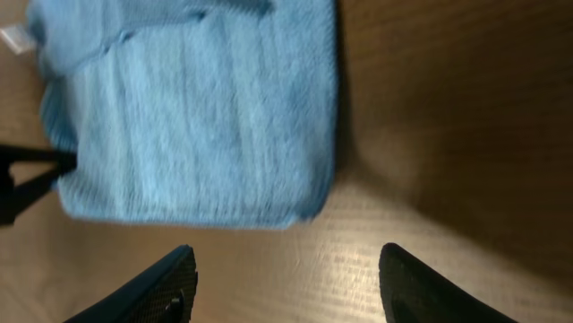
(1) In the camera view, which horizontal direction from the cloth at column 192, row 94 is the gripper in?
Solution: Right.
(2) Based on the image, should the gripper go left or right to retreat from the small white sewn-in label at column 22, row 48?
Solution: Right.
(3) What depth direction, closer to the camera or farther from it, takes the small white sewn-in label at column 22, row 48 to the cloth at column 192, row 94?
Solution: Closer.
